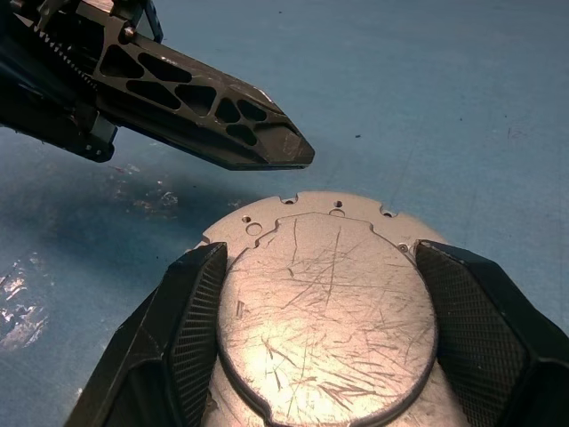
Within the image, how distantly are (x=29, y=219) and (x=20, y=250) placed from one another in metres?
0.02

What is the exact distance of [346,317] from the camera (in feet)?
0.29

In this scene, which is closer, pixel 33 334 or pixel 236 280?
pixel 236 280

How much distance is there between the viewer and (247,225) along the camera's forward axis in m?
0.11

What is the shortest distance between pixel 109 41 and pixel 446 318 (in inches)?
4.69

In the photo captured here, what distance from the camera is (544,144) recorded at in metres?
0.20

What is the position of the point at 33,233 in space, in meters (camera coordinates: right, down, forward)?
(-0.117, 0.009, 0.163)

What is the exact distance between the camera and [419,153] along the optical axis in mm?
199

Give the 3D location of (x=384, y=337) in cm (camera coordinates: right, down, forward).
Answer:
(2.5, 3.1, 8.6)

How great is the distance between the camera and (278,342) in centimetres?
8.6

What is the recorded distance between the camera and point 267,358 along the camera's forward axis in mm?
84

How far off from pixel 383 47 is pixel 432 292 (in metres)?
0.24

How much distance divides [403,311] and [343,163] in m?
0.12

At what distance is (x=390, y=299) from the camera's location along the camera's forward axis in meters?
0.09

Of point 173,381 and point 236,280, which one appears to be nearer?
point 173,381

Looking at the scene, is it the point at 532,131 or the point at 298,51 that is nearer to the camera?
the point at 532,131

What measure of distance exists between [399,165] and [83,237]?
0.16 meters

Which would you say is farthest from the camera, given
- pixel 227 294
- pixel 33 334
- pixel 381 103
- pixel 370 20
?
pixel 370 20

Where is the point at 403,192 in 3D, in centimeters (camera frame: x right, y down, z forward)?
(6.2, -1.1, 17.9)

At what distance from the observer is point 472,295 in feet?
0.24

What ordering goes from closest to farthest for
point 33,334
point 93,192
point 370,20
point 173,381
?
point 173,381, point 33,334, point 93,192, point 370,20

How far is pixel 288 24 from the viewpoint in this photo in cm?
30.7

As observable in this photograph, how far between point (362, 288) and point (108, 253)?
0.12 metres
